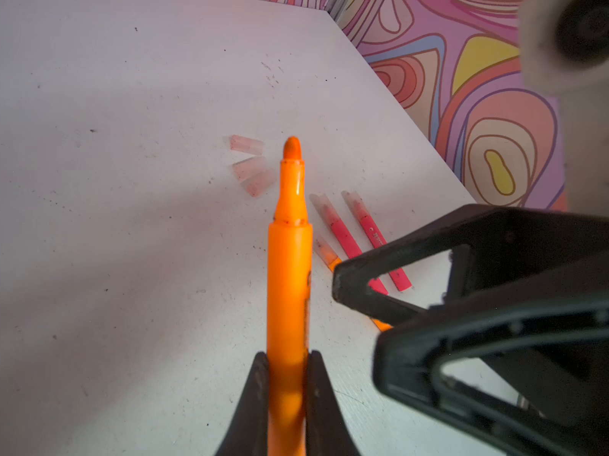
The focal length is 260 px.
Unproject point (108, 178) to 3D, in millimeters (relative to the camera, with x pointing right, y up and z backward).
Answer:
(-167, 40, -202)

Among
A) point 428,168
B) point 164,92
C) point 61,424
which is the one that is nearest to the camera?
point 61,424

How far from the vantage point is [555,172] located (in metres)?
0.500

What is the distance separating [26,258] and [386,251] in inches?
8.86

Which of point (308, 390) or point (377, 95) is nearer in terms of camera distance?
point (308, 390)

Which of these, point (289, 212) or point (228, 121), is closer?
point (289, 212)

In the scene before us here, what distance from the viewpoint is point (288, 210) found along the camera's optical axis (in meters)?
0.081

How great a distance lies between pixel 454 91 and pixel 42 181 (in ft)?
2.199

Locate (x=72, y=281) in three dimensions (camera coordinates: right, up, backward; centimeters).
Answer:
(-16.1, -3.5, -16.4)

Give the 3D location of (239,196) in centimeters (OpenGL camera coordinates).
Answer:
(-6.8, 3.1, -26.2)

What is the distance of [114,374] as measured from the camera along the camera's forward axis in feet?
0.517

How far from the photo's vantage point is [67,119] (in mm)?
204

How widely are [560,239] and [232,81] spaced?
35.1 centimetres

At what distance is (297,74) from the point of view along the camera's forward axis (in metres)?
0.417

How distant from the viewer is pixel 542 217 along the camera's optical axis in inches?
4.19

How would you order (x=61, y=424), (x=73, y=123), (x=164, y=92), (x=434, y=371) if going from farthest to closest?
(x=164, y=92) → (x=73, y=123) → (x=61, y=424) → (x=434, y=371)

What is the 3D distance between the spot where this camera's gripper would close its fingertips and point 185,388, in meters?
0.124

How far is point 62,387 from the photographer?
0.469 ft

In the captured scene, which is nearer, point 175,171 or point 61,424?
point 61,424

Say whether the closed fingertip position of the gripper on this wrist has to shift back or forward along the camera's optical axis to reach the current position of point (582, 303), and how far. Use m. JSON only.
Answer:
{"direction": "back", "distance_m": 0.032}

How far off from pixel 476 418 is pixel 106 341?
201mm

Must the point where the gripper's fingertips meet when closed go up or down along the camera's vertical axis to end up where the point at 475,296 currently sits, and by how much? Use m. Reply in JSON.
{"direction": "up", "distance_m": 0.032}

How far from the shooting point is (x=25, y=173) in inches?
6.82

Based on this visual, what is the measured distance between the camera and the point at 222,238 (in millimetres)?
234

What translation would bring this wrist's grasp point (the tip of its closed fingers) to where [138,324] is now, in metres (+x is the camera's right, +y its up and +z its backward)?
(-0.111, -0.016, -0.080)

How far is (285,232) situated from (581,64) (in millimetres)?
110

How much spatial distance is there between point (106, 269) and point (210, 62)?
27.6cm
